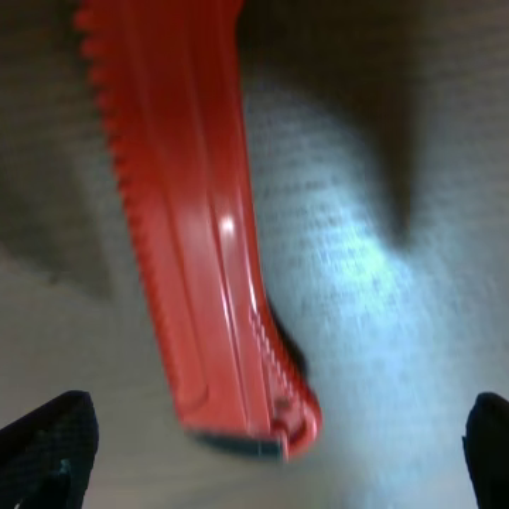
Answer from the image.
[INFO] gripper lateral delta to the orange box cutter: 2 cm to the left.
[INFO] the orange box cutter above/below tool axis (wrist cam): 7 cm up.
